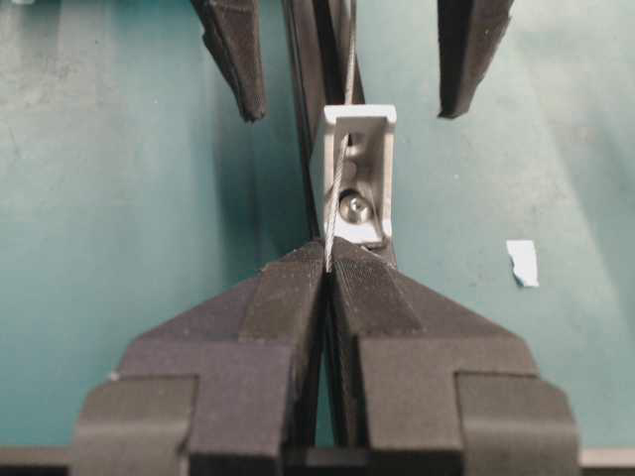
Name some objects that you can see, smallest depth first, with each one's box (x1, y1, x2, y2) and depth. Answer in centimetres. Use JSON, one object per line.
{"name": "silver metal bracket", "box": [311, 105, 396, 250], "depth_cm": 17.4}
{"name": "white paper scrap", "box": [507, 240, 539, 288], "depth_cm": 22.1}

